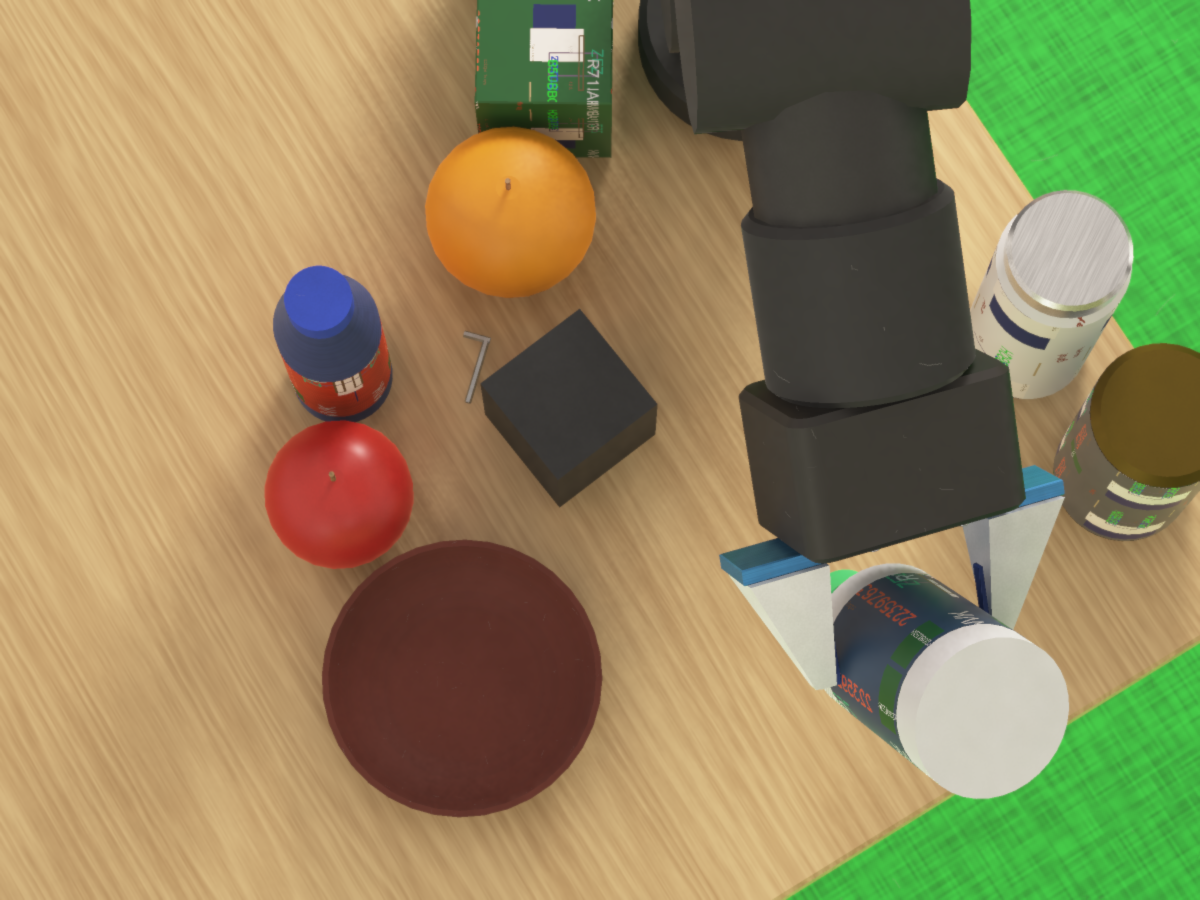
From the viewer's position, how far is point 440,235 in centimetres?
143.3

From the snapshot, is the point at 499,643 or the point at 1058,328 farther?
the point at 499,643

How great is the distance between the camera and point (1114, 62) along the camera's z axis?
2.32 meters

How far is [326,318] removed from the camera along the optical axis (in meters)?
1.34

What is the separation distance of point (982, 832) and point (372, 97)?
90.1cm

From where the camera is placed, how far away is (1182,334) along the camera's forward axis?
2.27 m

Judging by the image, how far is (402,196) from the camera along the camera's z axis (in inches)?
58.86

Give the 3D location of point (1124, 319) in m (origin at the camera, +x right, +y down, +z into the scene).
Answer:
(0.391, -0.097, 2.276)

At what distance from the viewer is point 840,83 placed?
98.8cm

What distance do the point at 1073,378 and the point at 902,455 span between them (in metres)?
0.45

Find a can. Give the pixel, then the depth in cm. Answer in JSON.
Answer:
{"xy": [1135, 445], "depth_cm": 134.0}

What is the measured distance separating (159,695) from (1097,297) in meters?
0.47

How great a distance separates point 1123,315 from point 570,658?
37.86 inches

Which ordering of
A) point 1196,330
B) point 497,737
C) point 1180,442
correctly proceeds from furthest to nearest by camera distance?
point 1196,330 > point 497,737 > point 1180,442

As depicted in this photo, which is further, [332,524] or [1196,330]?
[1196,330]

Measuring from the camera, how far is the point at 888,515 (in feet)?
3.40

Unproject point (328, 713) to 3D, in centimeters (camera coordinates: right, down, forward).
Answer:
(-12.5, 12.1, 140.5)

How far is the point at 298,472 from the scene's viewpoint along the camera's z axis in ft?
4.59
